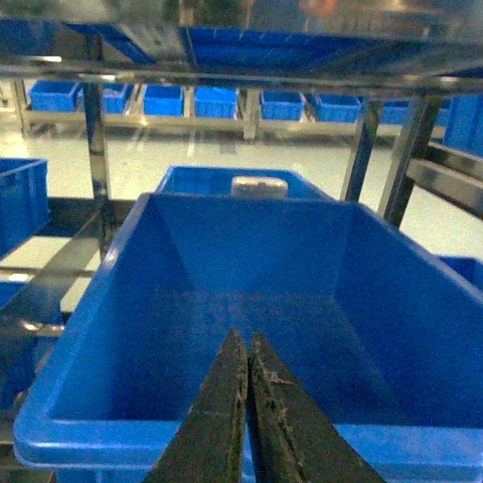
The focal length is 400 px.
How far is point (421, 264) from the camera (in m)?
0.45
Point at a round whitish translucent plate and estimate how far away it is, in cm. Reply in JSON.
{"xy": [259, 186], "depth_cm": 92.1}
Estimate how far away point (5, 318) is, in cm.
54.6
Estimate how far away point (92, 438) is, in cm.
19.8
